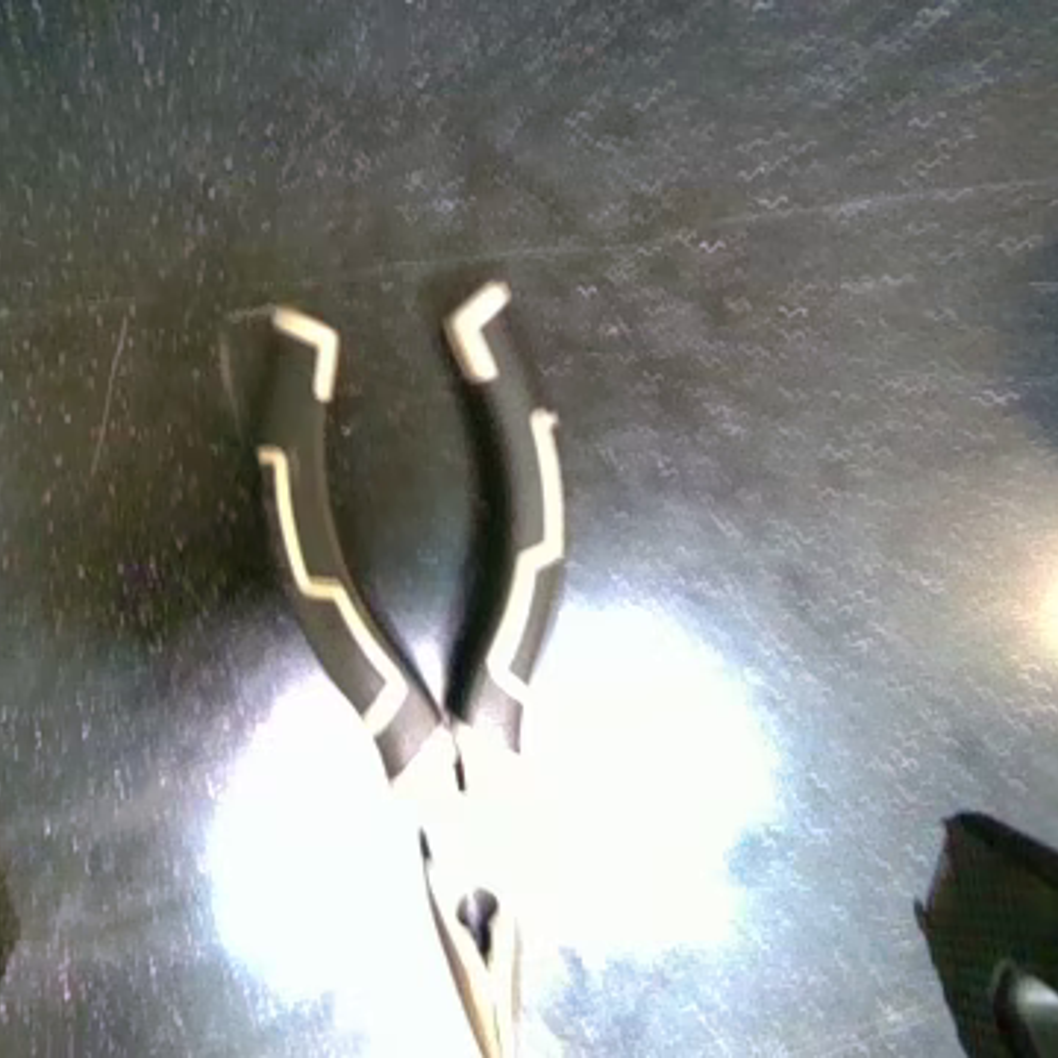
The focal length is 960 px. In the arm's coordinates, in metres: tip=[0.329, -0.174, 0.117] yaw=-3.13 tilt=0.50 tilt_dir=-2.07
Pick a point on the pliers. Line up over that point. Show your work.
Pliers: at (324, 571)
Spot straight below the gripper: (352, 698)
Offset right in the picture ≈ -0.006 m
Offset up in the picture ≈ 0.024 m
Picture right, in the arm's axes = (cos(yaw), sin(yaw)) = (cos(-3.13), sin(-3.13)) = (-1.000, -0.012)
Picture up, in the arm's axes = (-sin(yaw), cos(yaw)) = (0.012, -1.000)
Move = offset right · picture right + offset up · picture up = -0.006 · (-1.000, -0.012) + 0.024 · (0.012, -1.000) = (0.006, -0.024) m
Target = tip + move = (0.329, -0.174) + (0.006, -0.024) = (0.335, -0.198) m
Distance to move = √(0.006² + (-0.024)²) = 0.025 m
Lined up before the move (within 0.02 m)? 0.025 ≥ 0.02, so no
